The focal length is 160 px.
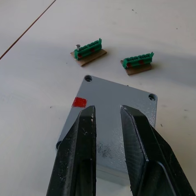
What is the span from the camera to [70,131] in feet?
0.240

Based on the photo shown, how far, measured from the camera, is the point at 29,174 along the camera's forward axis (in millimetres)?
150

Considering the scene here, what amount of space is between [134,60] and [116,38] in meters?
0.073

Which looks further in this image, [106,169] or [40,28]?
[40,28]

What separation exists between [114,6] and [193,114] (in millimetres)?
266

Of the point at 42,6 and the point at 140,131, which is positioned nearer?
the point at 140,131

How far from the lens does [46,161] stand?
158mm

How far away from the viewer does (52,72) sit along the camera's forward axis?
224mm

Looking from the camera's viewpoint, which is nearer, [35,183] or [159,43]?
[35,183]

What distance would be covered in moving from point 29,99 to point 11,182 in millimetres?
92

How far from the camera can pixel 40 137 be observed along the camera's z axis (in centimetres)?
17.0

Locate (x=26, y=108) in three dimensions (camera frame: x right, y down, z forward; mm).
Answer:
(-85, 12, 187)

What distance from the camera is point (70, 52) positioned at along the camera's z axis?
0.249m

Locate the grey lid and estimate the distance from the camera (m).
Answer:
(118,90), 0.154 m

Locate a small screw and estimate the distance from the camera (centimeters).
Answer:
(78, 47), 22.8 centimeters

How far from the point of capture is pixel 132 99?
0.493 ft

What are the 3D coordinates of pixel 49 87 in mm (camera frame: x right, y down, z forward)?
(-64, -14, 209)

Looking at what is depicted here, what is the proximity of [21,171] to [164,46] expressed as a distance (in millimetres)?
284

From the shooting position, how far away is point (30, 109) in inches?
7.37
